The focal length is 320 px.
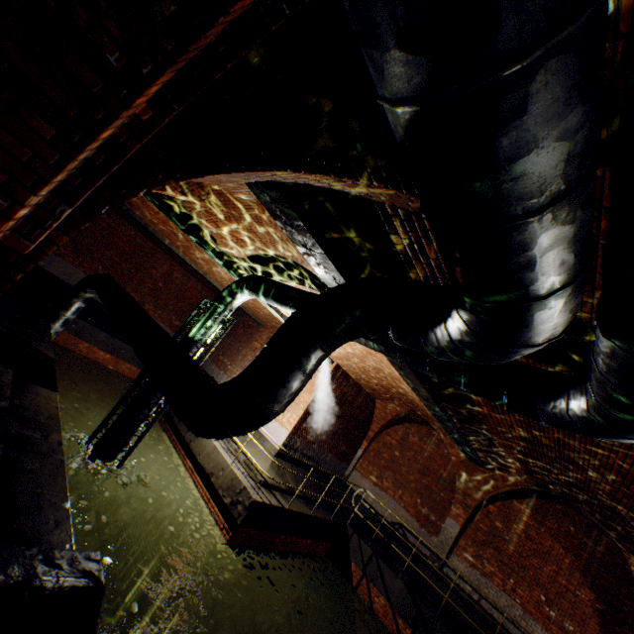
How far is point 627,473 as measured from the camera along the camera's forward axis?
5.00 m

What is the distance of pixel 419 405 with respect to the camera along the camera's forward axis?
35.2 ft

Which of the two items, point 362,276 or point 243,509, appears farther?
point 243,509

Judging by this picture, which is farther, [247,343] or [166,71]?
[247,343]

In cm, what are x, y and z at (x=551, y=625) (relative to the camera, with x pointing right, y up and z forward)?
(671, -884, 908)

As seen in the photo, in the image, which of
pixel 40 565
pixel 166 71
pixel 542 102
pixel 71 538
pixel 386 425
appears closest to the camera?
pixel 542 102

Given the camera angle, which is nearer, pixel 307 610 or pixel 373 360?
pixel 373 360

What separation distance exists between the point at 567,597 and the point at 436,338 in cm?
1226

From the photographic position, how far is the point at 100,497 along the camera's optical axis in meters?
11.2

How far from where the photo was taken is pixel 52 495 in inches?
155

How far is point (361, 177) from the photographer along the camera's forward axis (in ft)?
8.36

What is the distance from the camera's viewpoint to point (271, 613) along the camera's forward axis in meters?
9.83

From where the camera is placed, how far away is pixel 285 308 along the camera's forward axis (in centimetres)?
700

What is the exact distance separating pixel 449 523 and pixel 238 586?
24.6 feet

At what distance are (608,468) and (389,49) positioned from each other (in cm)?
734

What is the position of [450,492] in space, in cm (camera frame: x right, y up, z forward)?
(509, -672, 1212)

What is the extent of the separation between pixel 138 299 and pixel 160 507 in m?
10.4

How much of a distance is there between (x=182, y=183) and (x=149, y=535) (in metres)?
9.76

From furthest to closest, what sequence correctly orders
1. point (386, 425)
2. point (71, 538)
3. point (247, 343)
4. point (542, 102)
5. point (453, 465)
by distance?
point (247, 343) > point (386, 425) > point (453, 465) > point (71, 538) > point (542, 102)

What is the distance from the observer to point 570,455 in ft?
19.9

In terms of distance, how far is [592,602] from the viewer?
8.91 m

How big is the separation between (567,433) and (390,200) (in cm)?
520

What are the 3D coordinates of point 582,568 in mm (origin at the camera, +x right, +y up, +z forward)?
(7853, -7414, 9359)
